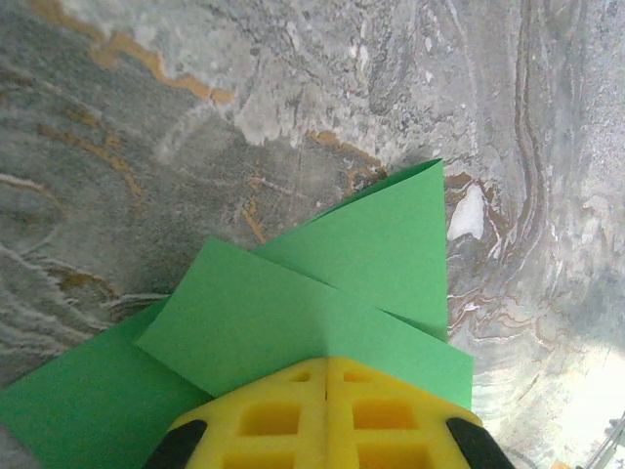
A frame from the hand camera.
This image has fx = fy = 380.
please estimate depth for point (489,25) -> 10.0 cm
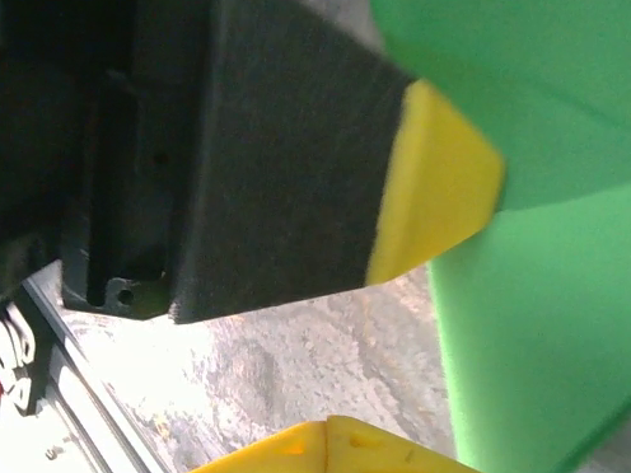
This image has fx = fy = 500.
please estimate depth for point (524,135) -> 10.5 cm
